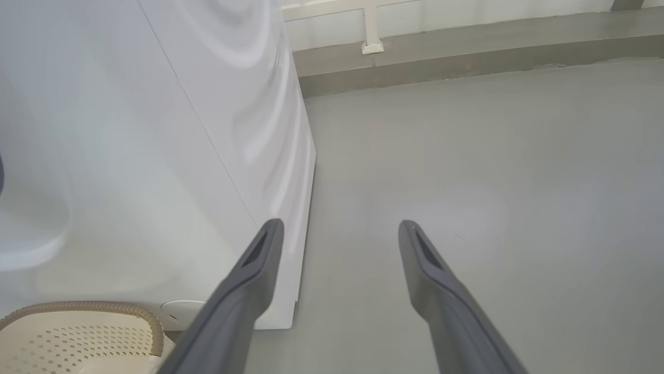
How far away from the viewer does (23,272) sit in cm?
32.5

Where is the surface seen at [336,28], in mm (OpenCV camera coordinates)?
(14, -574, 1084)

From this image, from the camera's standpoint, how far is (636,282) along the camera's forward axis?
41.1 centimetres

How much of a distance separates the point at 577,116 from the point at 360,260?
0.682 meters

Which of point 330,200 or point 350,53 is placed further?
point 350,53

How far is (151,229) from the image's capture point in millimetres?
257

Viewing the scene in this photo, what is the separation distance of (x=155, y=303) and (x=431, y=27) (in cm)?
120.4

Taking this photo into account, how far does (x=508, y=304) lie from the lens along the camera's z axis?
0.422m

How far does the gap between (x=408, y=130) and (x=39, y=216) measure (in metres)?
0.743

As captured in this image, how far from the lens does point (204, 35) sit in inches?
10.23

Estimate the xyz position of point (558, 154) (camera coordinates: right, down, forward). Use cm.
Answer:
(50.2, -7.2, 64.0)

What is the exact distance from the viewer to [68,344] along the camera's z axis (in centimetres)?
42.0

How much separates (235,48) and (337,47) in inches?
35.30

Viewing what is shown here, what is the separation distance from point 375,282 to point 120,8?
45.6 cm

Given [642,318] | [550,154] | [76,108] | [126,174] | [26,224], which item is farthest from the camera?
[550,154]

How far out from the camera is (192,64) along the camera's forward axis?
23.7 cm

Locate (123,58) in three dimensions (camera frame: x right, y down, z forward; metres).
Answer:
(-0.121, -0.074, 0.169)

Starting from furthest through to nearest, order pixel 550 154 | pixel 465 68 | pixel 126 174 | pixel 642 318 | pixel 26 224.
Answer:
1. pixel 465 68
2. pixel 550 154
3. pixel 642 318
4. pixel 26 224
5. pixel 126 174

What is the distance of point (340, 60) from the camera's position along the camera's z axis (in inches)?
40.58

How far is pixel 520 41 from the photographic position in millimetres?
933

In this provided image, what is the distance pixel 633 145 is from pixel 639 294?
40.0cm

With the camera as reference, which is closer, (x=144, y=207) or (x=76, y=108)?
(x=76, y=108)
